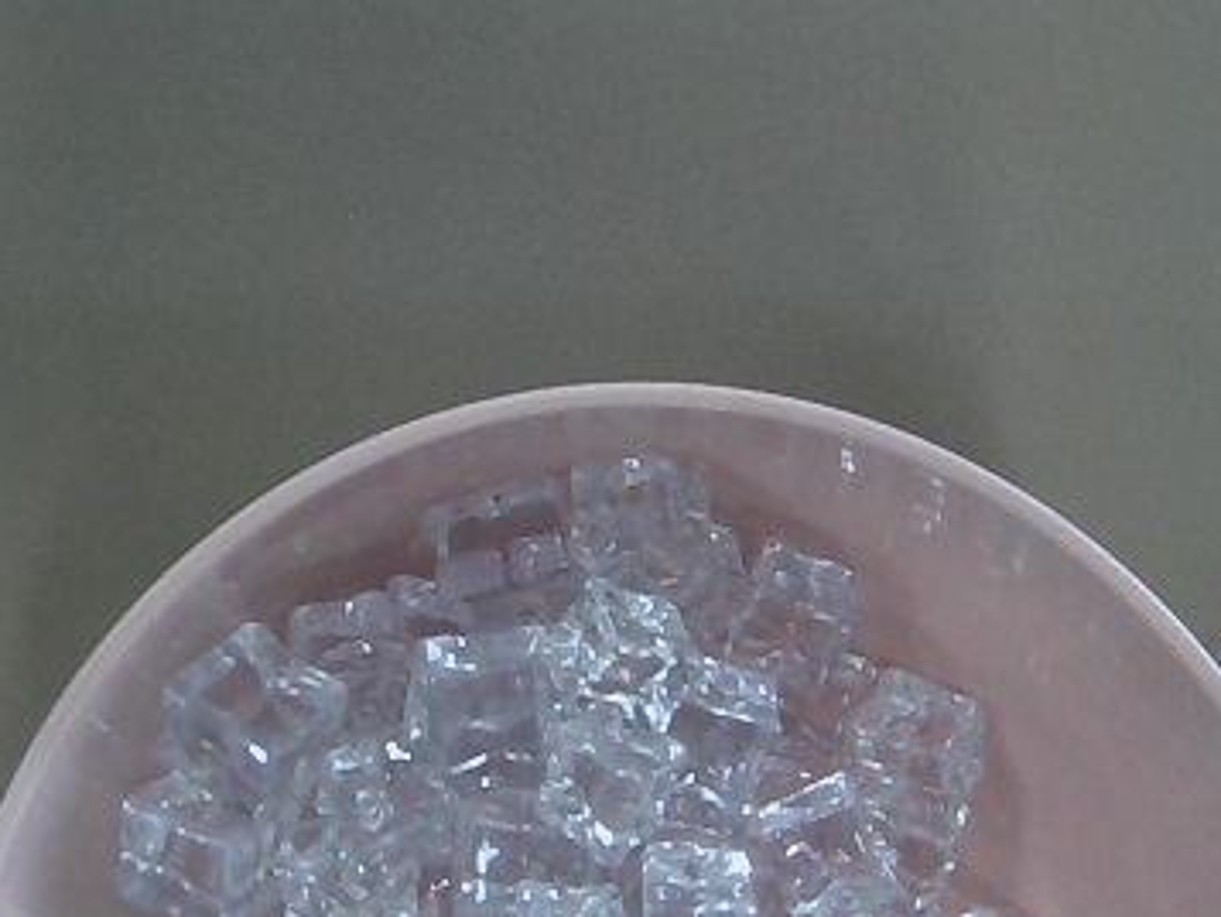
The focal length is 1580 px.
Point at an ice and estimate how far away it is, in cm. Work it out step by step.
Position in the image: (254, 706)
Edges: (196, 761), (303, 660)
Size in pixels = √((303 - 196)² + (761 - 660)²) = 147 px
Physical size ≈ 2.5 cm
Distance from the camera = focal length × physical size / size in pixels = 1580 × 2.5 / 147 = 26.9 cm
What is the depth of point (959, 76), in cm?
33.3
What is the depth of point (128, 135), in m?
0.335
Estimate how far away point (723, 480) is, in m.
0.261
